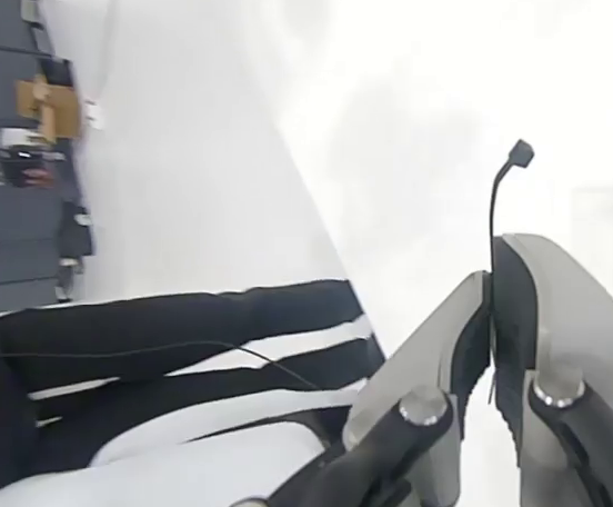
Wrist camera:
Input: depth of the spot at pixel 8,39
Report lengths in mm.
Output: I'd estimate 4567mm.
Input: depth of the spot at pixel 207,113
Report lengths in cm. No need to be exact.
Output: It's about 260cm away.
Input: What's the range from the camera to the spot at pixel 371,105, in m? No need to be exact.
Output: I'd estimate 0.36m.
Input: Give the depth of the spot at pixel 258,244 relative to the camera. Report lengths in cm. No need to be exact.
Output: About 233cm.
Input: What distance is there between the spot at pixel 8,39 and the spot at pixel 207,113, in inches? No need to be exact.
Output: Around 104in, point to point.
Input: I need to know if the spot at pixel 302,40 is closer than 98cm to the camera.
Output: Yes.
